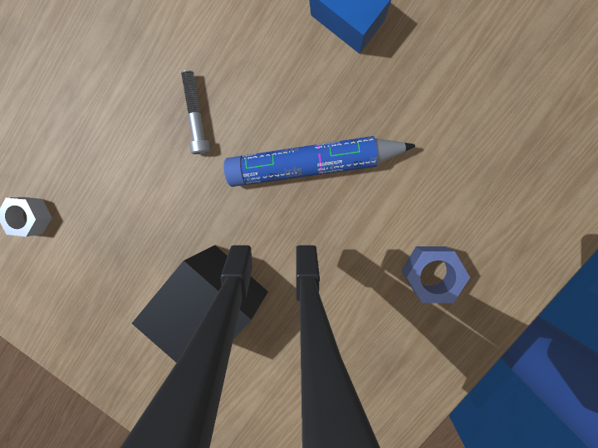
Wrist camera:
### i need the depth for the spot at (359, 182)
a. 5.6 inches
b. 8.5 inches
b

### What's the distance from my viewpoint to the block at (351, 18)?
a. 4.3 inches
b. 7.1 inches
b

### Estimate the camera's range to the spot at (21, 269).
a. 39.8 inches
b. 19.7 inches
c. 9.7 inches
c

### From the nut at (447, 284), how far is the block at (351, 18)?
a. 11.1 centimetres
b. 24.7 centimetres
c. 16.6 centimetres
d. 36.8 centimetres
c

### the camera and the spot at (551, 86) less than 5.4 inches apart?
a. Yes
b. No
b

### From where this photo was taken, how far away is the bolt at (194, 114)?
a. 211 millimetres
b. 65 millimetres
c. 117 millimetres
a

